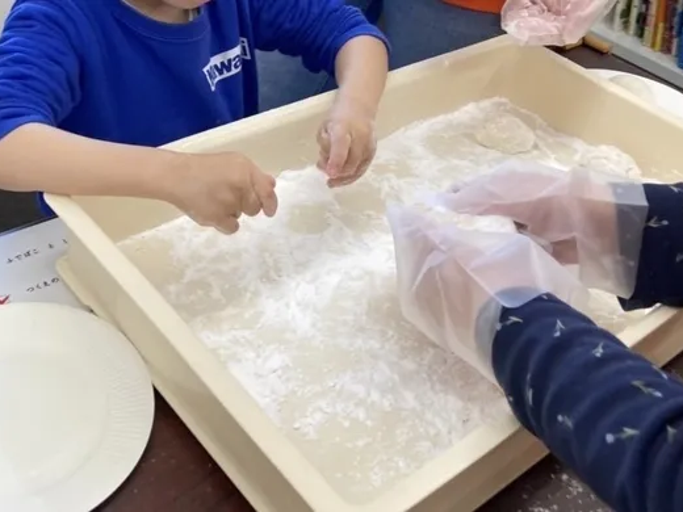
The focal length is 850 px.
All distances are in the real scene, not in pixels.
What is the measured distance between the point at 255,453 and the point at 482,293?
6.7 inches

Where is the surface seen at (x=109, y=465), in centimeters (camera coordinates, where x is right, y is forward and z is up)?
(-13, 49, -12)

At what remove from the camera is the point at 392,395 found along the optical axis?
0.56 metres

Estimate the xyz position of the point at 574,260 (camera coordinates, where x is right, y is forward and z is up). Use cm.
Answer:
(18, 64, 0)

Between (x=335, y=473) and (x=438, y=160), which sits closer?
(x=335, y=473)

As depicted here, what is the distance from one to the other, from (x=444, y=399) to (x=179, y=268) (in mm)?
229

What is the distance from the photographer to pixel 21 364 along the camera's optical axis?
53 centimetres

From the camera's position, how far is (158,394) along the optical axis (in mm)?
539

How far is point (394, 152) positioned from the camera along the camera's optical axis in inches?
31.1

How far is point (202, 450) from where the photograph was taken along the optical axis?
516 mm

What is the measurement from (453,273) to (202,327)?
19 cm

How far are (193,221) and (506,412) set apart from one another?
0.28 meters

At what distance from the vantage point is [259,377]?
573mm

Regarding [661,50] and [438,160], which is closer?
[438,160]

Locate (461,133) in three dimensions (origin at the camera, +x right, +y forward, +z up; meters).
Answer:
(0.12, 0.82, 0.12)

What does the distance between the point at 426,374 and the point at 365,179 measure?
234 mm

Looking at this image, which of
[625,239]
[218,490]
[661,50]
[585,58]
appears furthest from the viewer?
[661,50]

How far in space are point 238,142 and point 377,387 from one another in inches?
9.7

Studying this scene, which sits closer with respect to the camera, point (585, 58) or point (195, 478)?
point (195, 478)

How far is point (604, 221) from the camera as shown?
617mm

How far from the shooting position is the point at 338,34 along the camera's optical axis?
0.83m

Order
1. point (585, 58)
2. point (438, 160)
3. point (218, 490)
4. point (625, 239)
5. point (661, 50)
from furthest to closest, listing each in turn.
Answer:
point (661, 50) → point (585, 58) → point (438, 160) → point (625, 239) → point (218, 490)

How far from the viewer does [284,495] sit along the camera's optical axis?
458 mm
